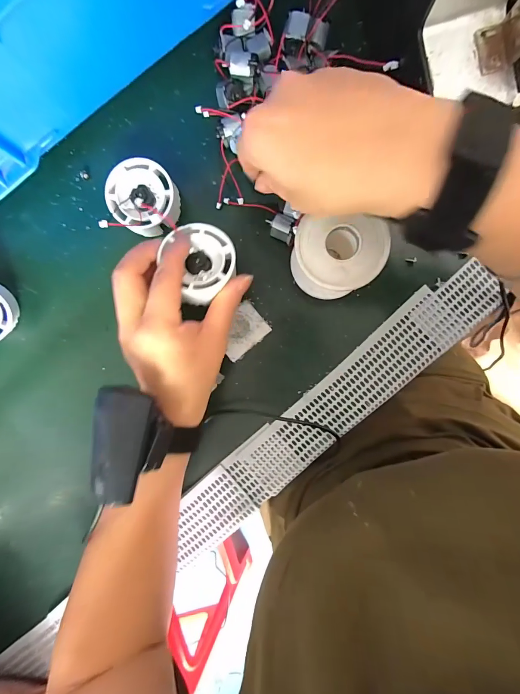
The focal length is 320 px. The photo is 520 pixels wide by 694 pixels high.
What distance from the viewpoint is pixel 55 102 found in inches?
9.65

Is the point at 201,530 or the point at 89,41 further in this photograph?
the point at 201,530

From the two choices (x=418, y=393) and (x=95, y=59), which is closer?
(x=95, y=59)

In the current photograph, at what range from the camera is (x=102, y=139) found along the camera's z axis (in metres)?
0.285

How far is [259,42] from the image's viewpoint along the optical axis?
0.262 meters

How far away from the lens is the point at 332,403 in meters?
0.291

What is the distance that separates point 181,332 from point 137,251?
6.6 centimetres

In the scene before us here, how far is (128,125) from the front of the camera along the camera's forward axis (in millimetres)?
281

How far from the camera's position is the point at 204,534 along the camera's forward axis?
301 millimetres

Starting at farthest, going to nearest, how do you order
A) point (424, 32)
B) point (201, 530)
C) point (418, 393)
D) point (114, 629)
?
point (418, 393) > point (201, 530) > point (114, 629) > point (424, 32)

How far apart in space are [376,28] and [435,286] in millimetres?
212

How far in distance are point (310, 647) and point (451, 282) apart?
0.273 meters

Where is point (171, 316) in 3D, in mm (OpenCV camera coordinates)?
(-56, -19, 206)

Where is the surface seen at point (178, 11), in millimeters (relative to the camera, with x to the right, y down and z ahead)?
(-61, -250, 242)

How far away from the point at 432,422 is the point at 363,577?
0.654 ft

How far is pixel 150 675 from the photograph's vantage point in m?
0.217

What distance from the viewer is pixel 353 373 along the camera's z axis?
0.949 ft

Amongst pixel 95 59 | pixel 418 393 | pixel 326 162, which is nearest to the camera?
pixel 326 162

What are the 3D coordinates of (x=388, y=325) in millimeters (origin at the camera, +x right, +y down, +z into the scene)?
(113, -19, 285)

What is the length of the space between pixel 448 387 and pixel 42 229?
426mm

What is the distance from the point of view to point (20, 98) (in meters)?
0.230

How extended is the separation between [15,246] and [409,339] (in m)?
0.362
